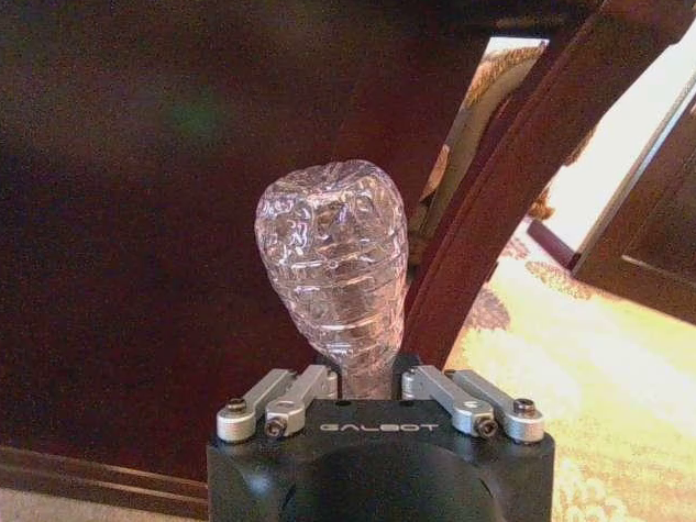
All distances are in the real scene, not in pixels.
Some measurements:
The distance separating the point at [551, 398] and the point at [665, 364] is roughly 70.3 centimeters.
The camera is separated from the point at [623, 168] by 181.9 centimeters.
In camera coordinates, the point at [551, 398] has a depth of 104.5 centimeters.
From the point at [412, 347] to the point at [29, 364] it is 51.5 centimeters.
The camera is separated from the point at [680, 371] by 143.0 centimeters.
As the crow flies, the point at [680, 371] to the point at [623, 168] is 85.9 centimeters.
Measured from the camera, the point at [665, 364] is 144.6 centimeters away.
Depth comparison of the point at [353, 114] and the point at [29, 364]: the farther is the point at [353, 114].
